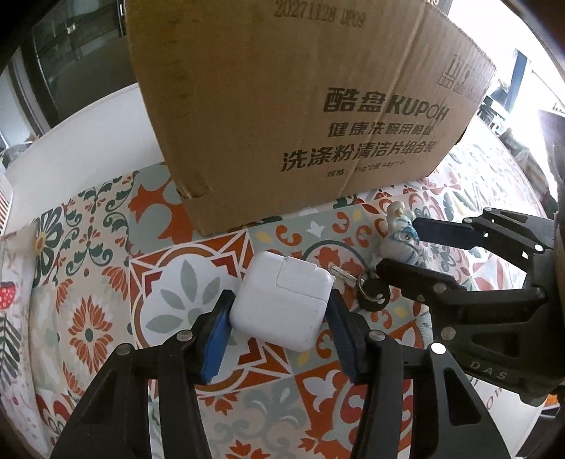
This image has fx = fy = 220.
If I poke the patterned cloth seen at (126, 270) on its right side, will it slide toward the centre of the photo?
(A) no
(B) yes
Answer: A
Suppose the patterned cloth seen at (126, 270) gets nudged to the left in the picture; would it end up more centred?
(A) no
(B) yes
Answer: A
